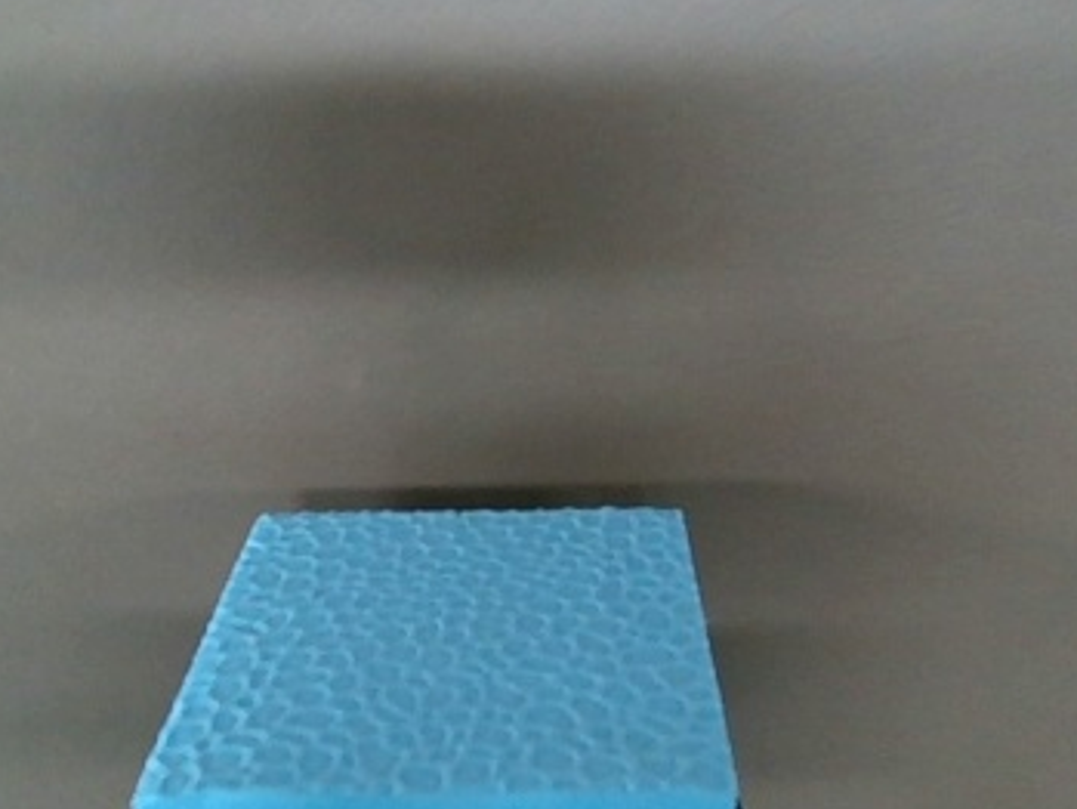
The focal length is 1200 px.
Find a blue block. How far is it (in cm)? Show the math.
Location: (436, 804)
Opposite edges: (137, 795), (736, 795)
Span in pixels = 736 - 137 = 599 px
Real span ≈ 5.8 cm
Distance from the camera = focal length × real span / span in pixels = 1200 × 5.8 / 599 = 11.6 cm
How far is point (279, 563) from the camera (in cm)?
15.3
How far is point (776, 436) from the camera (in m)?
0.164
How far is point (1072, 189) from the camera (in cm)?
15.0
